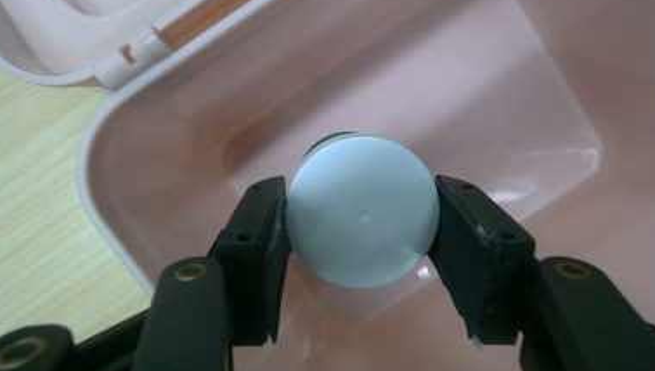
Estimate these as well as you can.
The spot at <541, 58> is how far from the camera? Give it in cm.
22.8cm.
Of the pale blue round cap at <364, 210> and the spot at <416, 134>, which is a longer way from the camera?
The spot at <416, 134>.
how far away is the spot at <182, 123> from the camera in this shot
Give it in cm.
15.8cm.
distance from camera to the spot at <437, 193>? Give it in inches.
3.8in.
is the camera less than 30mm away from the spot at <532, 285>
No.
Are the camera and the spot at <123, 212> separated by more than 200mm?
No.
